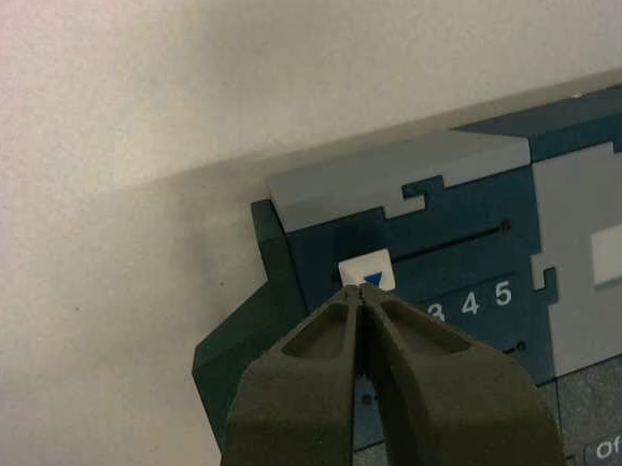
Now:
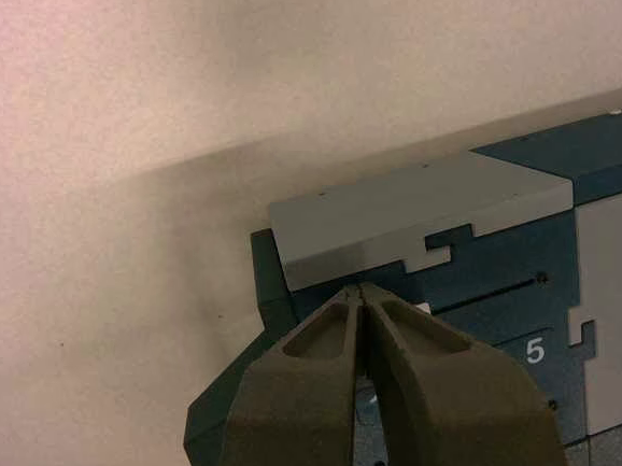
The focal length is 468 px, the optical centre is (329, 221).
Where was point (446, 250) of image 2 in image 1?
[420, 198]
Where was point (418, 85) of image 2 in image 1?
[400, 73]
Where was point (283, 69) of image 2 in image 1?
[281, 58]
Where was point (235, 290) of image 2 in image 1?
[237, 258]
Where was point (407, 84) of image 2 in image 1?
[390, 72]
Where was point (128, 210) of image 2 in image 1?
[142, 183]
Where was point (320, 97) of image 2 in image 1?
[313, 83]
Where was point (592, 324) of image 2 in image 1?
[553, 270]
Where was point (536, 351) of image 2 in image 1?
[504, 294]
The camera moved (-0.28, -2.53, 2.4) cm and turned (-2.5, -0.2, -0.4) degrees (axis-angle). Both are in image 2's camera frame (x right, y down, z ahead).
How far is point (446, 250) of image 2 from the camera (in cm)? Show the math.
Same point in image 1: (420, 198)
Lens distortion: small
Corrected for the turn = (420, 198) rotated by (2.5, 0.2, 0.4) degrees = (422, 178)
Parallax in y = 178 - 250 = -72 px
Pixels from centre = 178 - 221 = -43 px
Depth = (focal length * move down - pixels from centre * move ahead) / parallax = (468 * (-2.53) - (-43) * 2.4) / (-72) = (-1184.04 - (-103.2)) / (-72) = -1080.84 / (-72) = 15.0 cm
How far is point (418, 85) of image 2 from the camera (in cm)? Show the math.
Same point in image 1: (400, 73)
Lens distortion: small
Corrected for the turn = (400, 73) rotated by (2.5, 0.2, 0.4) degrees = (404, 51)
Parallax in y = 51 - 85 = -34 px
Pixels from centre = 51 - 221 = -170 px
Depth = (focal length * move down - pixels from centre * move ahead) / parallax = (468 * (-2.53) - (-170) * 2.4) / (-34) = (-1184.04 - (-408)) / (-34) = -776.04 / (-34) = 22.8 cm
